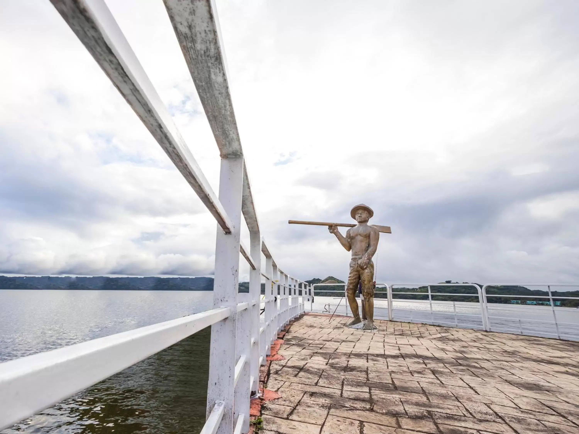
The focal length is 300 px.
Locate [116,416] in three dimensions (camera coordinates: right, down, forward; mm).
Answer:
(-1870, 2153, 3279)

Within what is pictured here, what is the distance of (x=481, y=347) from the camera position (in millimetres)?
4559

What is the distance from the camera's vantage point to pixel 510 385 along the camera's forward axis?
2729 mm

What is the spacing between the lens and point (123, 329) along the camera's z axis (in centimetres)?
1395

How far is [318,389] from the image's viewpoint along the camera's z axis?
8.08ft

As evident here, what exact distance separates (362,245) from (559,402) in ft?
12.9

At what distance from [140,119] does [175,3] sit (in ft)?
0.88

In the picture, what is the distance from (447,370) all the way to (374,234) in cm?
319

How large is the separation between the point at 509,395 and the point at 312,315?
21.7 ft

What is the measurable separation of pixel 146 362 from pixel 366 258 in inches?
187

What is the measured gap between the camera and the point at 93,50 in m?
0.38

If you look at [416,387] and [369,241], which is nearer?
[416,387]

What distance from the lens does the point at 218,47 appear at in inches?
27.0

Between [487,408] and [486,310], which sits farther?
[486,310]

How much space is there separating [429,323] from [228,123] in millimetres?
8050

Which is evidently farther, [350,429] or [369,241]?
[369,241]

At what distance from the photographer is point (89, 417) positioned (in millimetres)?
3246

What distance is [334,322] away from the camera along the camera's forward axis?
7.00 metres

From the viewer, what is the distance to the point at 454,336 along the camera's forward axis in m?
5.59

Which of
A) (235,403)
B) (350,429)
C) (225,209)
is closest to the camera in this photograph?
(225,209)

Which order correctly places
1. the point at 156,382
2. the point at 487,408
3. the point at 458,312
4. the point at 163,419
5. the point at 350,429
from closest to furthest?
1. the point at 350,429
2. the point at 487,408
3. the point at 163,419
4. the point at 156,382
5. the point at 458,312

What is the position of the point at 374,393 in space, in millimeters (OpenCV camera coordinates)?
(675, 1402, 2416)

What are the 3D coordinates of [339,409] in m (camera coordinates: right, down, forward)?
(0.34, 1.32, 2.09)
